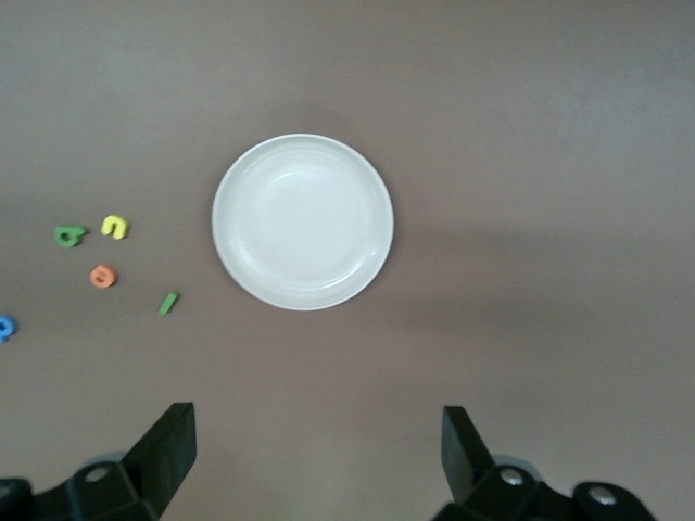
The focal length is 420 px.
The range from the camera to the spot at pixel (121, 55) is 0.437m.
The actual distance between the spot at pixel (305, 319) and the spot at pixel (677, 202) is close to 0.465m.
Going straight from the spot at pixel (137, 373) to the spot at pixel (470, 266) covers 0.443m.
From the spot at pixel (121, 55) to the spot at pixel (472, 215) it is 0.421m.
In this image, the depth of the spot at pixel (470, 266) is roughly 0.508m.
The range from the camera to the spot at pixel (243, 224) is 0.481m.
